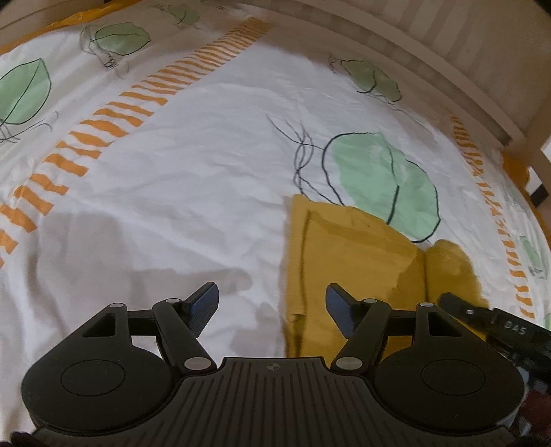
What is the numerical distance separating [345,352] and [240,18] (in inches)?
37.60

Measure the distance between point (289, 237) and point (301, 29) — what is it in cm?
89.2

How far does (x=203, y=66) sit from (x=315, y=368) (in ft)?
1.81

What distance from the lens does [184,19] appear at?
492 millimetres

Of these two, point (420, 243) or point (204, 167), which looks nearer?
point (204, 167)

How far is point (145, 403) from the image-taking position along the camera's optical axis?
44mm

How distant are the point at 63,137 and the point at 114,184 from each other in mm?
147

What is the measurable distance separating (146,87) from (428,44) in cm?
103.4

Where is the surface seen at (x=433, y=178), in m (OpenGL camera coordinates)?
(0.329, 0.105, -0.440)

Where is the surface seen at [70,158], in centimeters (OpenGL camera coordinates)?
(-24.8, 8.8, -23.3)

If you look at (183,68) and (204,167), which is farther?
(183,68)

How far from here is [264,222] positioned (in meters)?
0.27

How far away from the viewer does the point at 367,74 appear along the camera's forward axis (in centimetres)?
68.3

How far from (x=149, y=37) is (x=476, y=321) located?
74.8 centimetres

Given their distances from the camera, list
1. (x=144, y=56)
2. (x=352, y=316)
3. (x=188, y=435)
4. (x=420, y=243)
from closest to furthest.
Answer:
(x=188, y=435)
(x=352, y=316)
(x=420, y=243)
(x=144, y=56)

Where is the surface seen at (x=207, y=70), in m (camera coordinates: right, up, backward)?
(-0.130, 0.322, -0.431)

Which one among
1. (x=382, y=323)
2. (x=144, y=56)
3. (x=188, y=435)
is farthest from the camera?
(x=144, y=56)

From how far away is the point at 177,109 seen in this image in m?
0.33

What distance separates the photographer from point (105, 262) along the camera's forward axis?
0.19m

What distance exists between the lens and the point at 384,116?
21.37 inches

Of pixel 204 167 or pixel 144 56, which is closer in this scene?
pixel 204 167

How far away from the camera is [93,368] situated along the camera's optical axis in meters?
0.05

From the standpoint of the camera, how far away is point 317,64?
601 mm
